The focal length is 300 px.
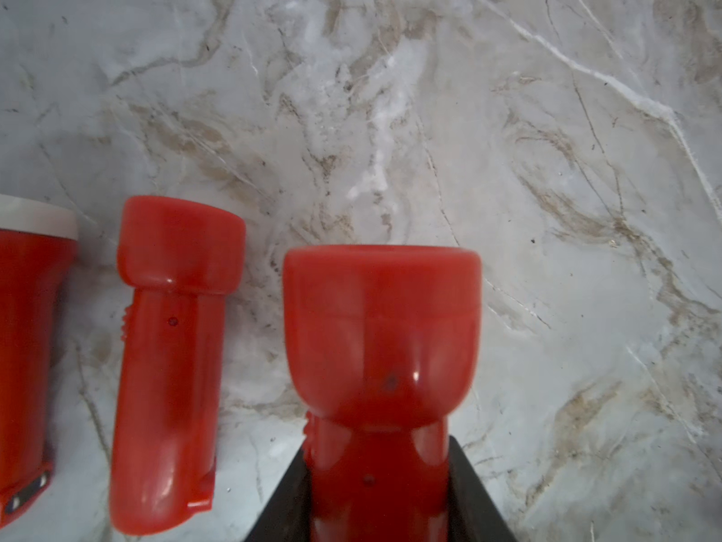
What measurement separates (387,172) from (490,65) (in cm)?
10.4

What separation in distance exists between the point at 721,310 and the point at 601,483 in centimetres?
15.9

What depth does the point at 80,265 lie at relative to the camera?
0.489 feet

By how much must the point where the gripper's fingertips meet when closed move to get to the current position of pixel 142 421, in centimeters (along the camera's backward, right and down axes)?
(-2.3, -8.6, -0.1)

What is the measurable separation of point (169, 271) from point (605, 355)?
25.4cm

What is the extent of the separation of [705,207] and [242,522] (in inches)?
14.69

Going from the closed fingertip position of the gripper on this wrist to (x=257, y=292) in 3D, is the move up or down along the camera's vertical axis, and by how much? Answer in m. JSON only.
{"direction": "up", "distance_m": 0.043}

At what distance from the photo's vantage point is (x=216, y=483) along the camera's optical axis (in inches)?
5.83

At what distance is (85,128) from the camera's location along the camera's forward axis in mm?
156

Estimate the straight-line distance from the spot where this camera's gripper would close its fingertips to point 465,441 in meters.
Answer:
0.104

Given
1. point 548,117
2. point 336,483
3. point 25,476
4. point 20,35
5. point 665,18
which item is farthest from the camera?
point 665,18

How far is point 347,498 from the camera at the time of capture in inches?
2.50

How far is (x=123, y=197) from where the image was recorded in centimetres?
15.5

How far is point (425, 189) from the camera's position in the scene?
0.184 metres

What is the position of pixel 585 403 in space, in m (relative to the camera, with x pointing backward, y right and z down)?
(-0.188, 0.147, 0.081)

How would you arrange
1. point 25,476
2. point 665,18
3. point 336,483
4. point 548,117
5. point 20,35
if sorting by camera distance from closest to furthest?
point 336,483 < point 25,476 < point 20,35 < point 548,117 < point 665,18

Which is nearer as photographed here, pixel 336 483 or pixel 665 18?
pixel 336 483

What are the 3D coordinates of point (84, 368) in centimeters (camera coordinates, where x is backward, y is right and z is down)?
(-14.5, -12.7, 4.2)

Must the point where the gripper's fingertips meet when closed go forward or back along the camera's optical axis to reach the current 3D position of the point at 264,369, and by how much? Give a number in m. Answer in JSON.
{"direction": "forward", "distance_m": 0.064}

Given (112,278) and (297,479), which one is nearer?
(297,479)

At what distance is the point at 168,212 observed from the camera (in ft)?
0.386

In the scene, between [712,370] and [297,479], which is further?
[712,370]

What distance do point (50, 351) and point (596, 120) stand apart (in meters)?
0.340

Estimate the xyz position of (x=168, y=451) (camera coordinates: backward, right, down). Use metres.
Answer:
(-0.118, -0.074, 0.065)

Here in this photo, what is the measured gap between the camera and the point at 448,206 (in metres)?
0.186

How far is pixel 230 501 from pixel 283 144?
0.173 meters

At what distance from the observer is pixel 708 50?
243 millimetres
